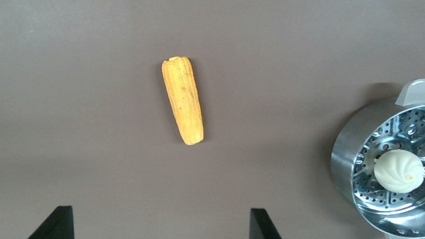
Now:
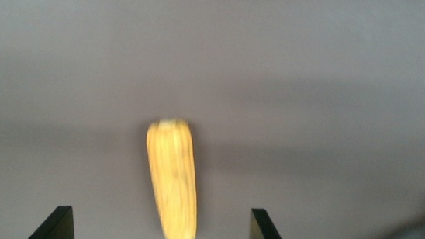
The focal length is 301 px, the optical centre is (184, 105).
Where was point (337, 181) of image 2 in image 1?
[296, 86]
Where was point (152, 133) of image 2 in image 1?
[164, 63]
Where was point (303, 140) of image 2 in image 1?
[267, 60]
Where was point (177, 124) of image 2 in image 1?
[180, 56]
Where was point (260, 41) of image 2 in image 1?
out of view
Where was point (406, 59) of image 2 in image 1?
out of view
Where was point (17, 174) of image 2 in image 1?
[77, 112]
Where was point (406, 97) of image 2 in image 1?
[330, 19]
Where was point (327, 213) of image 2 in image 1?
[294, 111]
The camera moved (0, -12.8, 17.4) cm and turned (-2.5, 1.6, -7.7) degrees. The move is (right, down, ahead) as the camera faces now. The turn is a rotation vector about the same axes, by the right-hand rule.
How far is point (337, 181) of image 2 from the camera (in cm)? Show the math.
Same point in image 1: (296, 86)
Lens distortion: small
Corrected for the turn = (296, 86) rotated by (2.5, -1.6, 7.7) degrees = (289, 88)
Shift in y = 88 - 181 = -93 px
Pixels from centre = 88 - 105 = -17 px
Depth = (focal length * move down - pixels from centre * move ahead) / shift = (301 * (-12.8) - (-17) * 17.4) / (-93) = (-3852.8 - (-295.8)) / (-93) = -3557 / (-93) = 38.2 cm
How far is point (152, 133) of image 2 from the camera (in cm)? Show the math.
Same point in image 1: (164, 63)
Lens distortion: small
Corrected for the turn = (164, 63) rotated by (2.5, -1.6, 7.7) degrees = (162, 47)
Shift in y = 47 - 133 = -86 px
Pixels from centre = 47 - 105 = -58 px
Depth = (focal length * move down - pixels from centre * move ahead) / shift = (301 * (-12.8) - (-58) * 17.4) / (-86) = (-3852.8 - (-1009.2)) / (-86) = -2843.6 / (-86) = 33.1 cm
